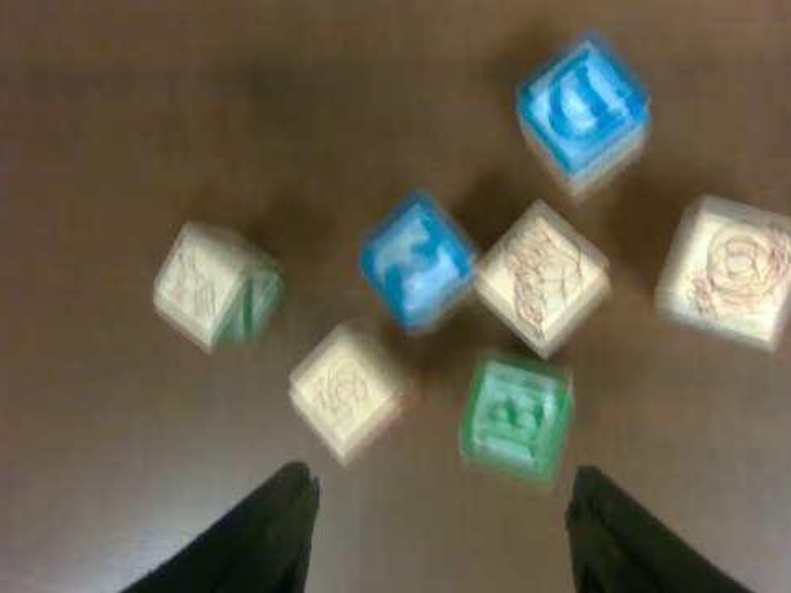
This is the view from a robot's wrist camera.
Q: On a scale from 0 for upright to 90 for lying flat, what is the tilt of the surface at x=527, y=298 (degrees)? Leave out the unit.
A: 87
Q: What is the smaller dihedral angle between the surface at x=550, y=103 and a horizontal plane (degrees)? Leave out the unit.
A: 4
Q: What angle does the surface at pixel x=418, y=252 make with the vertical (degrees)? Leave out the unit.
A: 90
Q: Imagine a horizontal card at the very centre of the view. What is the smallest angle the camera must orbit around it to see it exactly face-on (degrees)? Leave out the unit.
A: 19
